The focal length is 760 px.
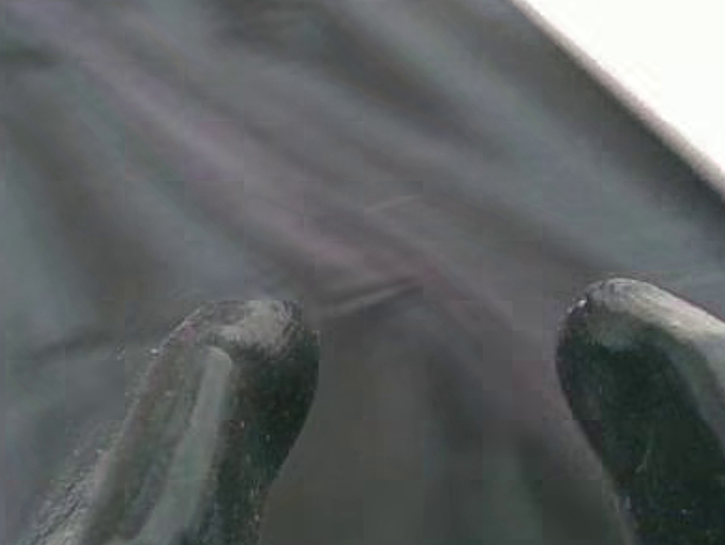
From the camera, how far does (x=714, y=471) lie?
0.07m

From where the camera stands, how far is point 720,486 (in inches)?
2.53

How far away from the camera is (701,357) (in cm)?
7.1

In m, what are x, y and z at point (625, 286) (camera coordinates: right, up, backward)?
(0.032, -0.002, -0.092)

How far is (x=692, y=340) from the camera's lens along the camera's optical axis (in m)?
0.07

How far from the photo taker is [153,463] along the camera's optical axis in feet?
0.21

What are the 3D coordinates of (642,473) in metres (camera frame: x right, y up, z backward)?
(0.030, -0.021, -0.081)

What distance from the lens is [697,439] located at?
6.8cm

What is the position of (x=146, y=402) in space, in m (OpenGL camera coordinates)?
(-0.019, -0.012, -0.068)

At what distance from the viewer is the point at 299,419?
9.7cm

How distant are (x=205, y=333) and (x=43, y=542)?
0.03 meters

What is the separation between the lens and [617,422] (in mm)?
87

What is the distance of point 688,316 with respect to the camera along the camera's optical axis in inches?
3.24
